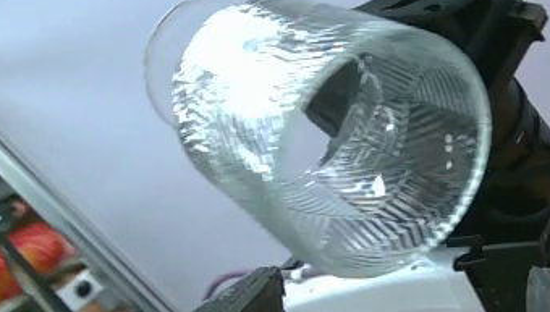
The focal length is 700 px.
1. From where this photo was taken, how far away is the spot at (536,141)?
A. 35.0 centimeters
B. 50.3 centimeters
A
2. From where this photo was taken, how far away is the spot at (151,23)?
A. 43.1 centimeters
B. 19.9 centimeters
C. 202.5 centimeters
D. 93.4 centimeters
D
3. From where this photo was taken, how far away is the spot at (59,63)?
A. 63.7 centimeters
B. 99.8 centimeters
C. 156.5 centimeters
B
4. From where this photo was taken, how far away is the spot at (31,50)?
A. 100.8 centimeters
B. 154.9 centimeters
A
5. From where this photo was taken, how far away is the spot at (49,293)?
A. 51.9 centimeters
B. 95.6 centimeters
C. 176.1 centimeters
B
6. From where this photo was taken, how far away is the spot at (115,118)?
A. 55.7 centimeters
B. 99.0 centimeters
B
